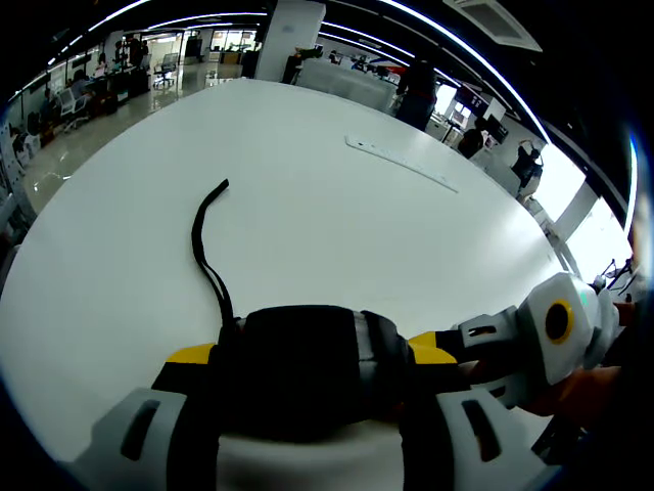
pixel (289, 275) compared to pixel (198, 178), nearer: pixel (289, 275)
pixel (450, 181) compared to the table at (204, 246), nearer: table at (204, 246)
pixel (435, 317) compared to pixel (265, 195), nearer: pixel (435, 317)
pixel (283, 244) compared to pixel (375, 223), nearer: pixel (283, 244)
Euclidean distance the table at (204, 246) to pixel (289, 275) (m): 0.076
